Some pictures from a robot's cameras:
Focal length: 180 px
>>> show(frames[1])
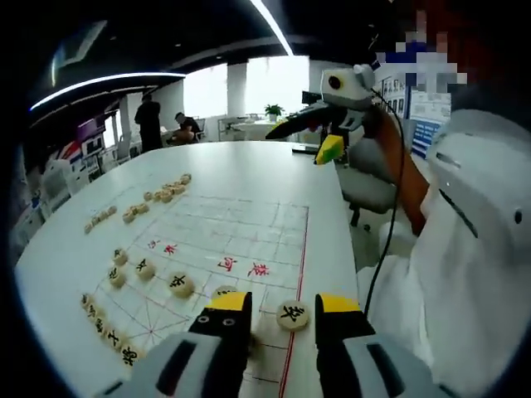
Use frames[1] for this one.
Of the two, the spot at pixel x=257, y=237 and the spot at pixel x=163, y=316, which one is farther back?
the spot at pixel x=257, y=237

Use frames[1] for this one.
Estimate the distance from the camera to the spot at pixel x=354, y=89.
about 19.4 centimeters

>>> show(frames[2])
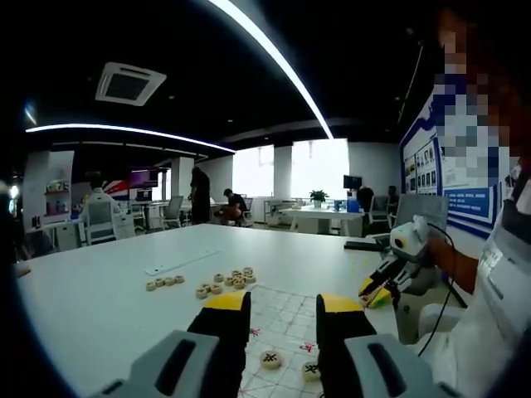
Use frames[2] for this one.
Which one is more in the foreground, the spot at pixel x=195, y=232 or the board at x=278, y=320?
the board at x=278, y=320

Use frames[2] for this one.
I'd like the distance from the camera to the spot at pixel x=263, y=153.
about 534.0 centimeters

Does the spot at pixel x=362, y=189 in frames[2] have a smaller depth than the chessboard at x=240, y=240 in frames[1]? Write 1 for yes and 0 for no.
0

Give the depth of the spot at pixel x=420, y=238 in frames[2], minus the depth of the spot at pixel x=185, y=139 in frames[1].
-267.8 centimeters

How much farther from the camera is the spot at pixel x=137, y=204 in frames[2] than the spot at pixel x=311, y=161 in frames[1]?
191.8 centimeters

